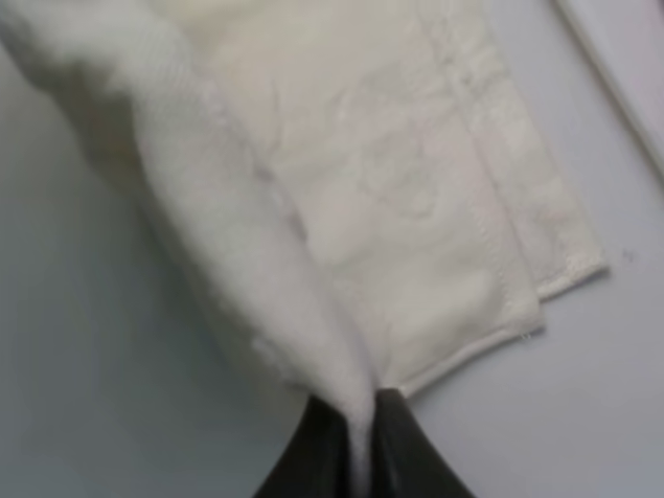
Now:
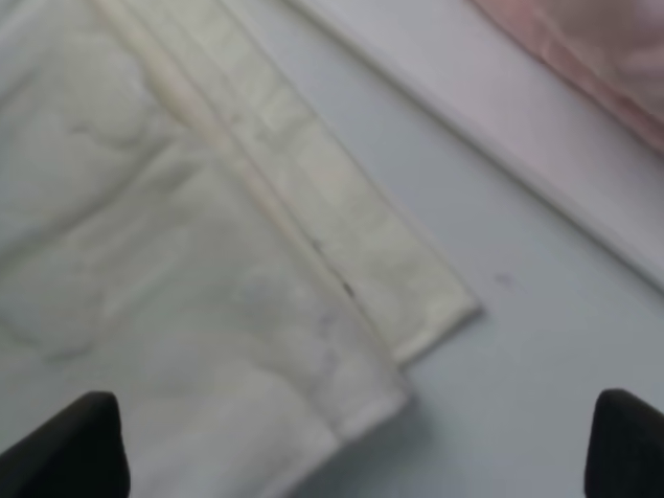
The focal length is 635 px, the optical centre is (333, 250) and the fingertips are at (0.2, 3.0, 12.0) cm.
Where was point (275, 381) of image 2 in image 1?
[428, 266]
